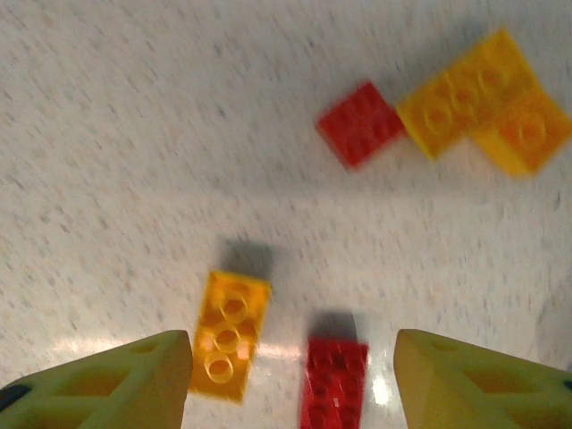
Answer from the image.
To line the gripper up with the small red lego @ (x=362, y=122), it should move three centimetres right and four centimetres up.
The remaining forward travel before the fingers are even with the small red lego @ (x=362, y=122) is ten centimetres.
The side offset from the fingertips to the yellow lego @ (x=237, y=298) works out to three centimetres left.
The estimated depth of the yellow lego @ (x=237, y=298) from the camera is seventeen centimetres.
